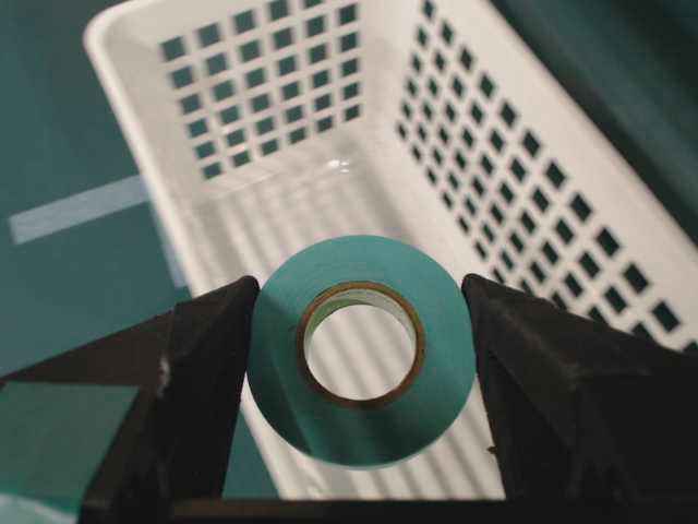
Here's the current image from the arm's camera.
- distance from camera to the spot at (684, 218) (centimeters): 33.9
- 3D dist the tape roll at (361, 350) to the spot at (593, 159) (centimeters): 14.3
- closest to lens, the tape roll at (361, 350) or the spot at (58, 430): spot at (58, 430)
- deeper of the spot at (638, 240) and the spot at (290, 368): spot at (638, 240)
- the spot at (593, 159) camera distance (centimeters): 23.2
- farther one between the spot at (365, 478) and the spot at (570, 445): spot at (365, 478)
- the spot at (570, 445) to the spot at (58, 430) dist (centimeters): 6.8
